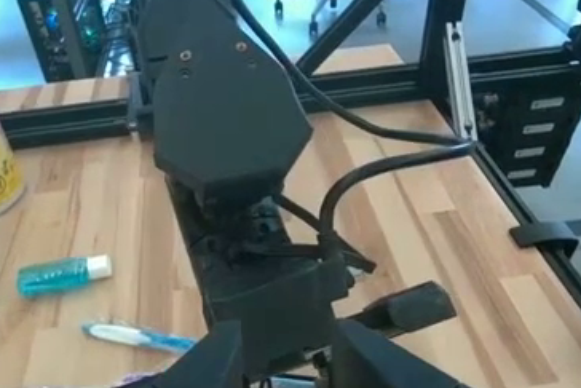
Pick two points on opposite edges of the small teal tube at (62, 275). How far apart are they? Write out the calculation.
Actual size ≈ 9.1 cm
Edges: (18, 284), (111, 266)
Size in the image = √((111 - 18)² + (284 - 266)²) = 95 px
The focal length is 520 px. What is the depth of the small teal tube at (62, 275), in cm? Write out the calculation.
Distance from the camera = focal length × actual size / size in the image = 520 × 9.1 / 95 = 49.8 cm
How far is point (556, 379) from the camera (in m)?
0.409
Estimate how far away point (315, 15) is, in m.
2.881
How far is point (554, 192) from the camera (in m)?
1.833
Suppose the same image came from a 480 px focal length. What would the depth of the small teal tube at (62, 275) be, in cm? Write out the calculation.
Distance from the camera = focal length × actual size / size in the image = 480 × 9.1 / 95 = 46.0 cm
